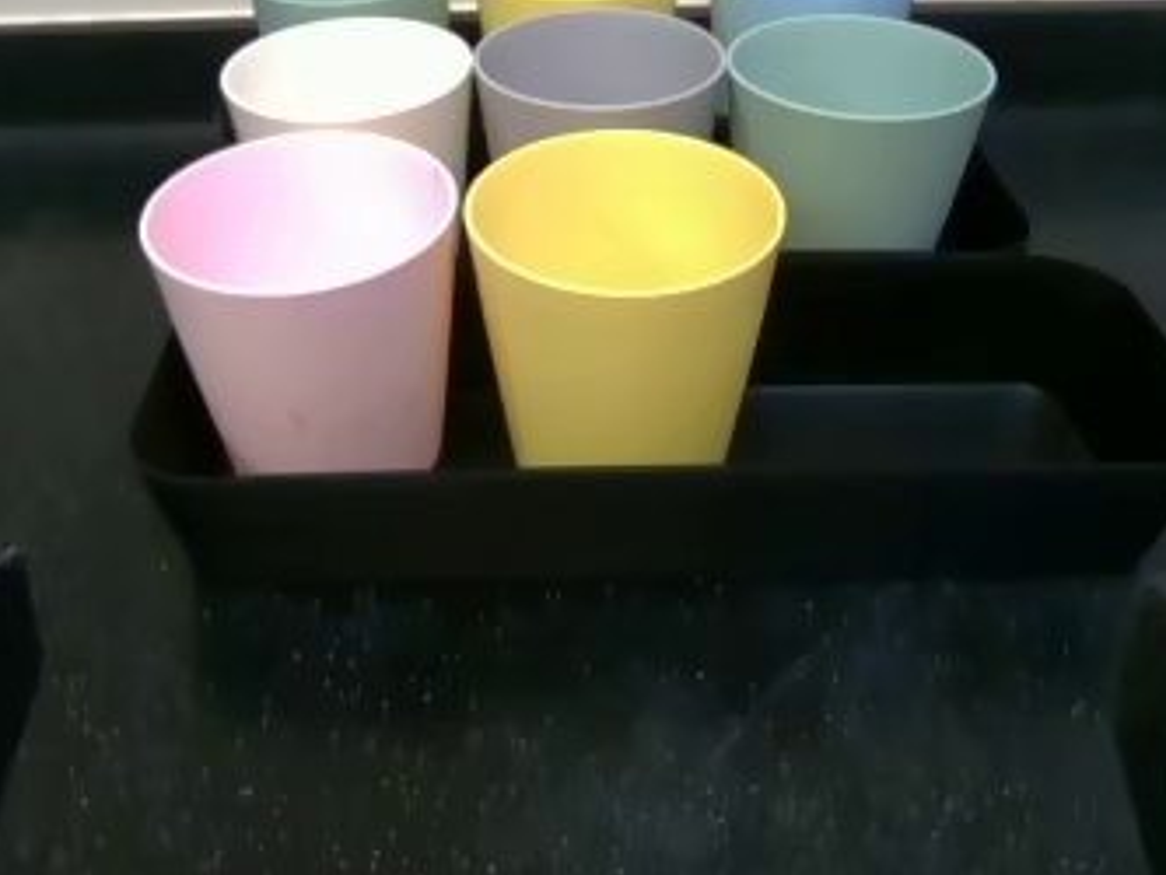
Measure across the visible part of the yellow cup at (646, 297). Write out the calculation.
Physical span ≈ 7.3 cm
Opposite edges: (481, 297), (765, 297)
Span in pixels = 765 - 481 = 284 px
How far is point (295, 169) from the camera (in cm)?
33.0
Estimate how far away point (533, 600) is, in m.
0.302
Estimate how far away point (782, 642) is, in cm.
29.0
